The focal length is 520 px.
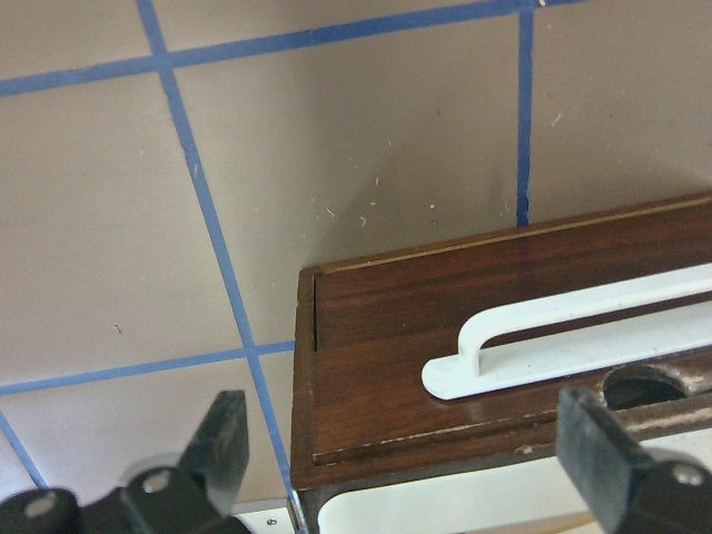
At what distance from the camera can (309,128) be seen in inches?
14.34

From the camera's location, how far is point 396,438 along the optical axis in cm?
24.2

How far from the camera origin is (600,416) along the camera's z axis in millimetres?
121

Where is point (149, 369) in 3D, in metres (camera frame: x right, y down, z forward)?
(-0.187, 0.090, 0.451)

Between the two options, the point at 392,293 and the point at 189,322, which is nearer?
the point at 392,293

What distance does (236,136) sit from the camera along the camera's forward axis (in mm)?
362

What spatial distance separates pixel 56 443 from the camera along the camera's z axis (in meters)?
0.482

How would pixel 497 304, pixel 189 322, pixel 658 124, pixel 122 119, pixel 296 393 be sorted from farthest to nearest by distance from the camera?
pixel 189 322, pixel 658 124, pixel 122 119, pixel 497 304, pixel 296 393

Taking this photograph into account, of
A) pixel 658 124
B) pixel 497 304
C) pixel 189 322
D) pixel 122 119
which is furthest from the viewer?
pixel 189 322

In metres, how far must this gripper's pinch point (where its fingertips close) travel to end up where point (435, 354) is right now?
0.135

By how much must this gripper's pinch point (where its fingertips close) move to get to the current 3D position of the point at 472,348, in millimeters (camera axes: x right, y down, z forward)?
(41, 2, 95)

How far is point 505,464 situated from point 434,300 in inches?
5.11

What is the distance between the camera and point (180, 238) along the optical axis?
1.298 feet

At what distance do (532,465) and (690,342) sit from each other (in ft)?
0.338

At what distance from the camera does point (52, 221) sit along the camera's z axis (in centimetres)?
38.1

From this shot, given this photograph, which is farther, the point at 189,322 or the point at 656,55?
the point at 189,322

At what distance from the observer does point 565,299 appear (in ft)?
0.829

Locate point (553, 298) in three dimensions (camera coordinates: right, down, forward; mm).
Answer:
(92, 16, 255)

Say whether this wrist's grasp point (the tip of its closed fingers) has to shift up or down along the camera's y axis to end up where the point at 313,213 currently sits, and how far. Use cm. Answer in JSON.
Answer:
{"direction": "up", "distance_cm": 7.9}

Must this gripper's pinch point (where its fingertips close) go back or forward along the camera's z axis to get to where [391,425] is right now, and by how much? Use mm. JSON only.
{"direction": "forward", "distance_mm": 91}

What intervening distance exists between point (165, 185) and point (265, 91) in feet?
0.329

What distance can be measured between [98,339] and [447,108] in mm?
336

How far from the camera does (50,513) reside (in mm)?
89

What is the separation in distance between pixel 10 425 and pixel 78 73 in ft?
1.082

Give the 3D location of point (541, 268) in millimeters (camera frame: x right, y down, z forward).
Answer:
(120, 2, 355)

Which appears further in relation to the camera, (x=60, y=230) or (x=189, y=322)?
(x=189, y=322)

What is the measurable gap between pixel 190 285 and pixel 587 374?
0.298 m
